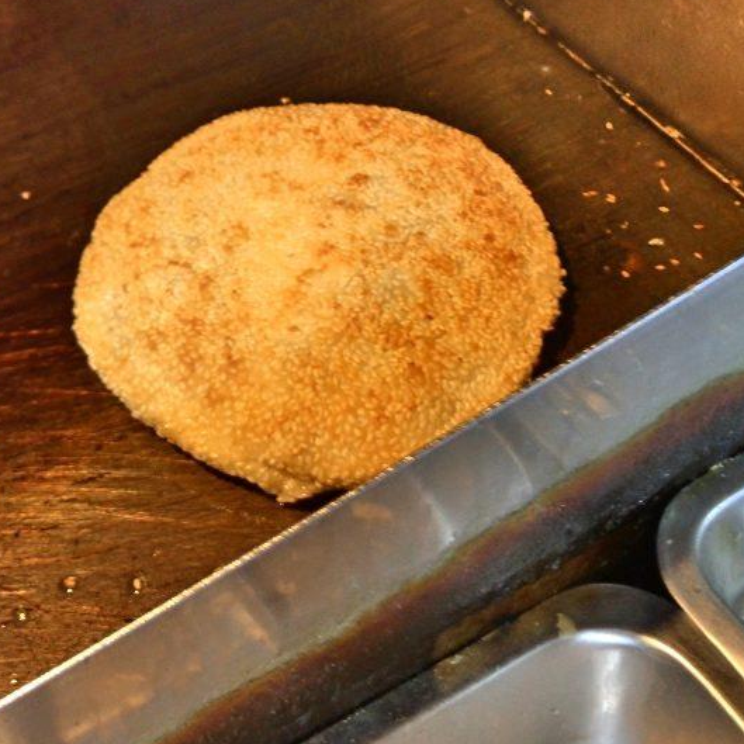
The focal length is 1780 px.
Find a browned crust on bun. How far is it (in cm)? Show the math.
Location: (318, 291)
Edge pixels: (76, 321), (556, 260)
Span in pixels = sqrt((556 - 76)^2 + (321 - 260)^2) = 484 px
Physical span ≈ 16.5 cm
Distance from the camera = focal length * physical span / span in pixels = 1780 * 16.5 / 484 = 60.7 cm
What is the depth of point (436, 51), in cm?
70.5
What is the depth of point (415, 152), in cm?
64.7
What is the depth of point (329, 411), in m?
0.576
